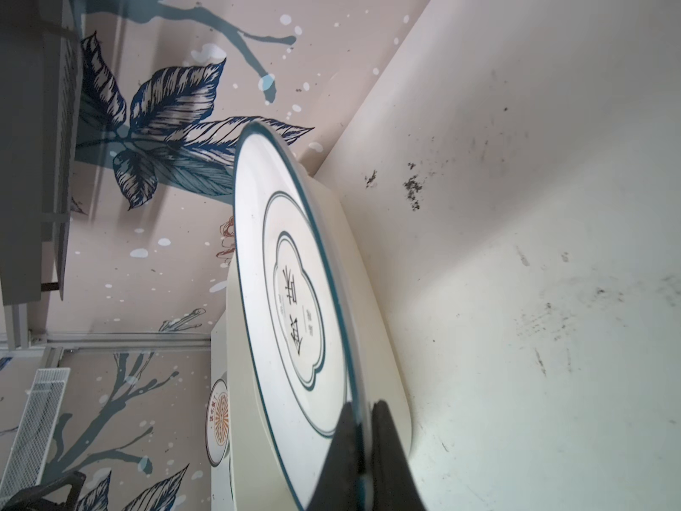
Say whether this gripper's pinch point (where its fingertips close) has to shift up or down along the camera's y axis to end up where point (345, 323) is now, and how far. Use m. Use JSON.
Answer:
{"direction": "up", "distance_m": 0.031}

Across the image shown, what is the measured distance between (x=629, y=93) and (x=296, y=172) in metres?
0.278

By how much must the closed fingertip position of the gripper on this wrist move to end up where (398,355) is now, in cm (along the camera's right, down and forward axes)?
(6.3, 6.1, 24.1)

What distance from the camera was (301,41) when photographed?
42.8 cm

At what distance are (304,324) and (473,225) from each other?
0.217 metres

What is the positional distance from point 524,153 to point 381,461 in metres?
0.292

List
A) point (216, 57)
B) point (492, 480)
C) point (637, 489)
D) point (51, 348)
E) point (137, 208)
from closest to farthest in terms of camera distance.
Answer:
point (637, 489)
point (492, 480)
point (216, 57)
point (137, 208)
point (51, 348)

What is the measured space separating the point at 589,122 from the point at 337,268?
27.5cm

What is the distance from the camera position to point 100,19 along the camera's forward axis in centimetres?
37.4

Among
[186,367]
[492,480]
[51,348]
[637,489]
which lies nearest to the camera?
[637,489]

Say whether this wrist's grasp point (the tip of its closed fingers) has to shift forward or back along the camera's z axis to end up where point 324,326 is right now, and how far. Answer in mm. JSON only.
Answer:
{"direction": "forward", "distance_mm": 46}

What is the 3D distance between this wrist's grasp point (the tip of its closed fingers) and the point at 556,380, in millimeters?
209

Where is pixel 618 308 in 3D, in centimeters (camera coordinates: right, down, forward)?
(20.3, 3.6, 19.2)

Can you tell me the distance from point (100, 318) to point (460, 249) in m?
0.921

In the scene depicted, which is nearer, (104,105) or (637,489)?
(637,489)

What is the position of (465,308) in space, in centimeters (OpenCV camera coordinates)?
(12.8, 5.0, 28.2)

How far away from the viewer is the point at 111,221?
598mm

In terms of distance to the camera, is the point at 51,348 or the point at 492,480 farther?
the point at 51,348

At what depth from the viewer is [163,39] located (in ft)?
1.310

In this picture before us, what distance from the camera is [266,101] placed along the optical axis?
0.485 meters

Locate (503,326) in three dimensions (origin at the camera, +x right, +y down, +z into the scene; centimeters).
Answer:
(15.0, 6.1, 25.2)

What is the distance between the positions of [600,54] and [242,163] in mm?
303

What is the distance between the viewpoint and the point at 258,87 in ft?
1.529

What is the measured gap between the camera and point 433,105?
0.364 metres

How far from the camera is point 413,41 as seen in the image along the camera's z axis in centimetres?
41.5

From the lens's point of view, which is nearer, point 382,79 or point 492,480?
point 492,480

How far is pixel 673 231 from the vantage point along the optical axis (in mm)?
175
